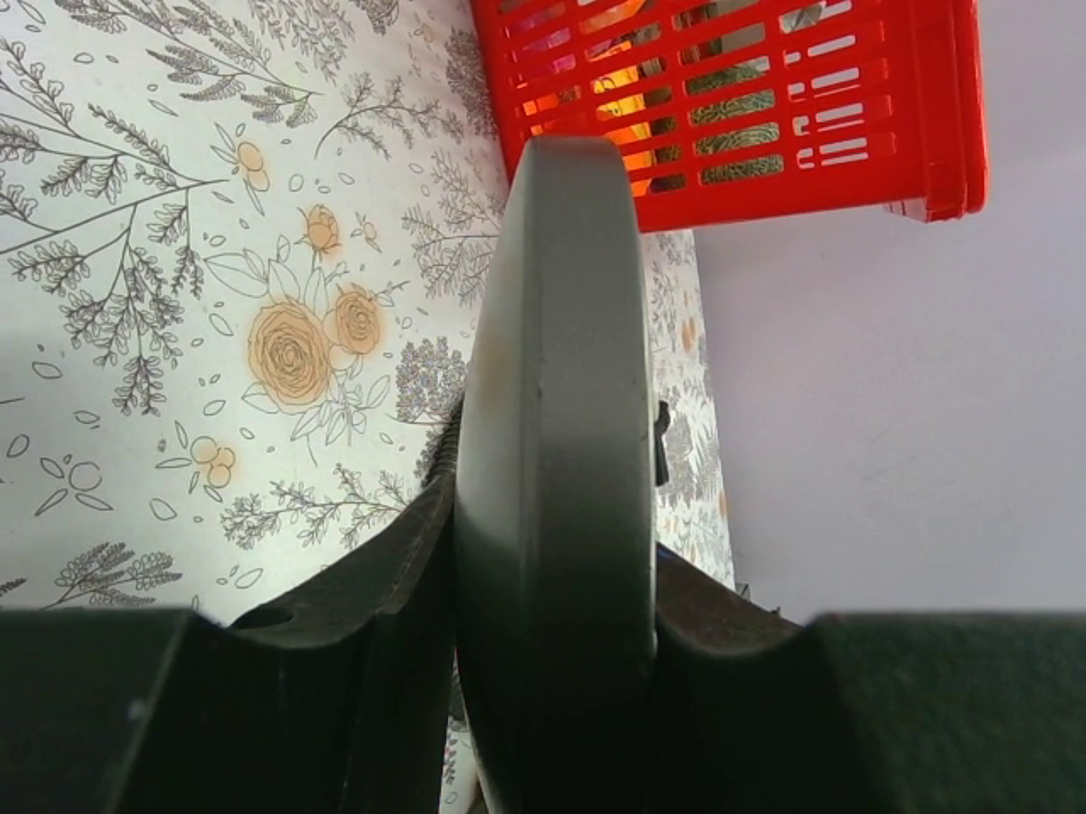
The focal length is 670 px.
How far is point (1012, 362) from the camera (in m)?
0.777
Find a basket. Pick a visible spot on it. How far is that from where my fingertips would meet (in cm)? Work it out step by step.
Where the fingertips would meet: pixel (523, 493), depth ~ 14.9 cm
Basket: pixel (740, 114), depth ~ 33.1 cm
Ahead = object depth - fingertip depth = 33.1 - 14.9 = 18.2 cm
Right of the fingertips ~ 10.7 cm
Down from the fingertips ~ -16.8 cm
Distance = sqrt(ahead**2 + right**2 + down**2) = sqrt(18.2**2 + 10.7**2 + (-16.8)**2) = 27.0 cm
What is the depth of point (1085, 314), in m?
0.740
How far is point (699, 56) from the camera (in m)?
0.339
